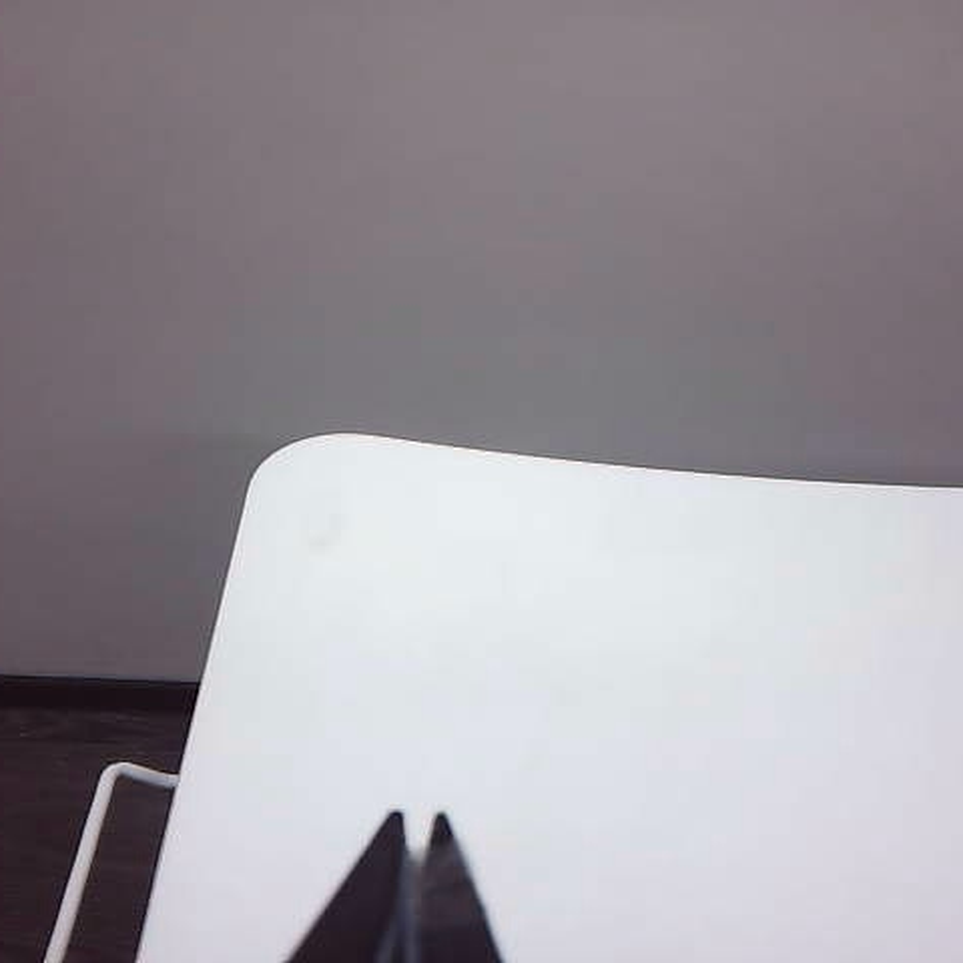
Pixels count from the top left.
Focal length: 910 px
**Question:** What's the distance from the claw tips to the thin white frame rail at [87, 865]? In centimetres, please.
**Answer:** 24.3 cm

